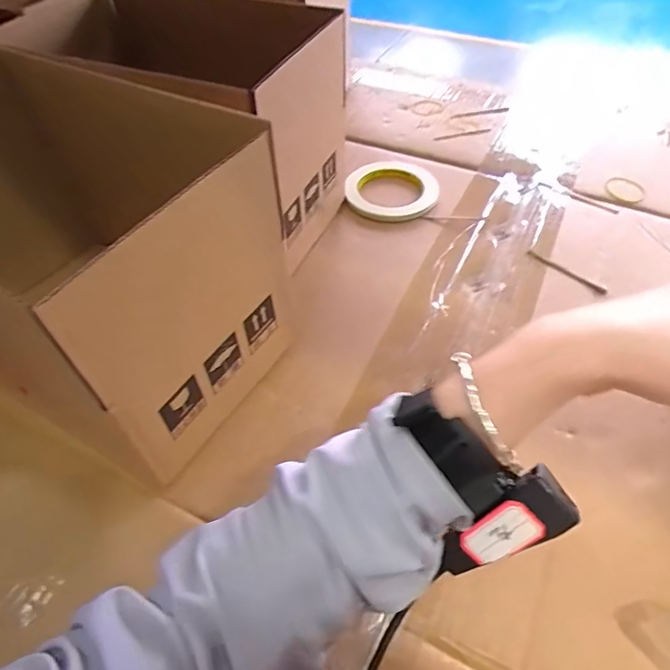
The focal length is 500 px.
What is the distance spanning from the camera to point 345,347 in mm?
449

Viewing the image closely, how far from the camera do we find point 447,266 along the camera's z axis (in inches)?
20.42

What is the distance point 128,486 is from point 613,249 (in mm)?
530

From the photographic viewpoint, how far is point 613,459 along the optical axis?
373 millimetres

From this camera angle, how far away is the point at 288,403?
1.352 ft

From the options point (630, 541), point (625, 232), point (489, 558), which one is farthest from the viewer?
point (625, 232)

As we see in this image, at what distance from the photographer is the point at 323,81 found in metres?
0.46

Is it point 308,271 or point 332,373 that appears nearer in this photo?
point 332,373

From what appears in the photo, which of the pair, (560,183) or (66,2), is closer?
(66,2)

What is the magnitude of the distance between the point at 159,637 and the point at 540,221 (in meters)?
0.53

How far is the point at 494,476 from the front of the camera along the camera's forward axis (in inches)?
9.66

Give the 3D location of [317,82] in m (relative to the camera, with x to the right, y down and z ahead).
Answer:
(-0.015, -0.225, 0.444)

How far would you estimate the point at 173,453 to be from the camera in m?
0.35

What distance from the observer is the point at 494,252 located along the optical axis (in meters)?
0.53

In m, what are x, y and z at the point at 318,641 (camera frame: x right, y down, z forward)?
(-0.008, 0.156, 0.254)

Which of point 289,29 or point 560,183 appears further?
point 560,183

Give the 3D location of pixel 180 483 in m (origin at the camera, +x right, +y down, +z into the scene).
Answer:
(-0.115, 0.110, 0.370)

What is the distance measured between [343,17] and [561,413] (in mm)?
391

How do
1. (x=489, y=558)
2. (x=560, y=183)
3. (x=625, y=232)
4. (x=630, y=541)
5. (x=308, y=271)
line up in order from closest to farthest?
(x=489, y=558) → (x=630, y=541) → (x=308, y=271) → (x=625, y=232) → (x=560, y=183)

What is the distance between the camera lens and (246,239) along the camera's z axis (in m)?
0.32

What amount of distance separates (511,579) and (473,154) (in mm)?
526

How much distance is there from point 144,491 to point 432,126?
2.013 feet

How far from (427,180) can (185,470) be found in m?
0.44
